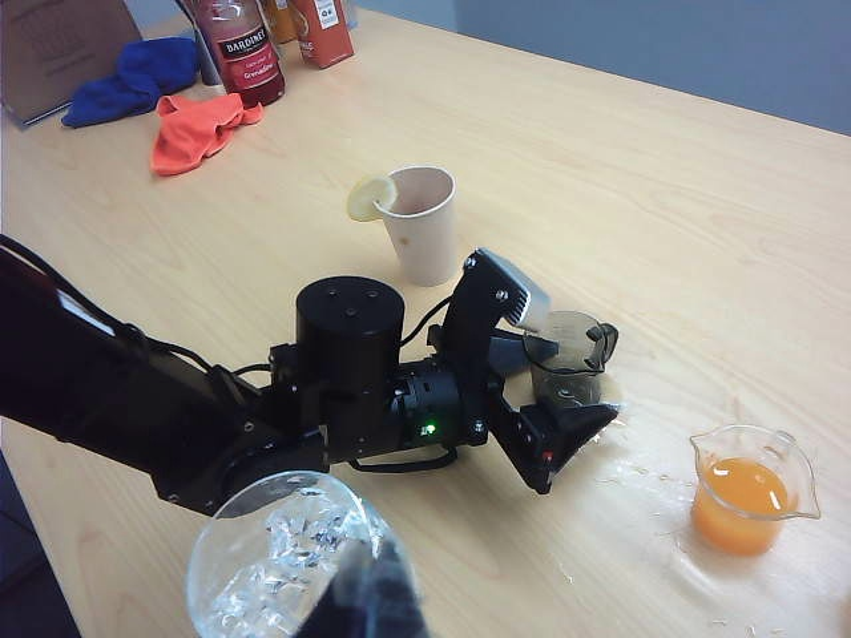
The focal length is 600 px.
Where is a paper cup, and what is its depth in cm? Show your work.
Pixel: (419, 222)
Edge pixels: (414, 166), (420, 284)
Apparent span = √((420 - 414)² + (284 - 166)²) = 118 px
Actual span ≈ 10.8 cm
Distance = focal length × actual span / apparent span = 600 × 10.8 / 118 = 54.9 cm
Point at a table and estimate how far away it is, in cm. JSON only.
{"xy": [638, 464], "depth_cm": 41.7}
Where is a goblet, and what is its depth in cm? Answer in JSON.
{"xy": [267, 558], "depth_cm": 22.6}
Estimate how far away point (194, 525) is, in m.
0.44
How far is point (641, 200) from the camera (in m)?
0.61
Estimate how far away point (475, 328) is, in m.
0.38
